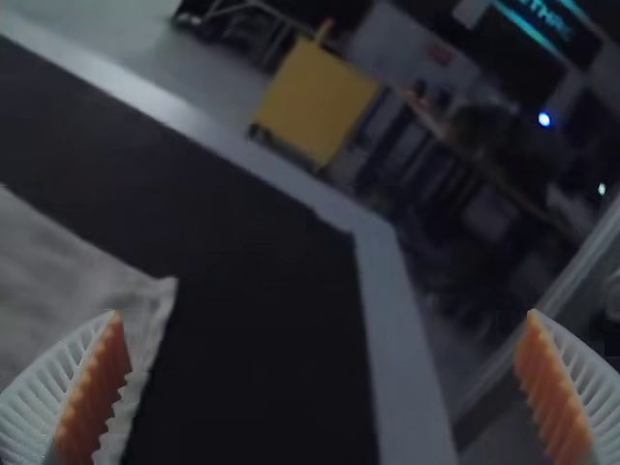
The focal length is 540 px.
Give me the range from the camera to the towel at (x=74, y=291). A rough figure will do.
roughly 41cm
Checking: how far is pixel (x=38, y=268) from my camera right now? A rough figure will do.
roughly 40cm
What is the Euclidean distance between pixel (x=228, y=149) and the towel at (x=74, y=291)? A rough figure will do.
roughly 64cm
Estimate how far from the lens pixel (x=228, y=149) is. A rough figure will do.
roughly 101cm
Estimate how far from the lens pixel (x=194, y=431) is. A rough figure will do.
roughly 37cm
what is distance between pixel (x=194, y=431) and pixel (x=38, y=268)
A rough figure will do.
roughly 19cm
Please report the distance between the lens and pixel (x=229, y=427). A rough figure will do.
roughly 39cm
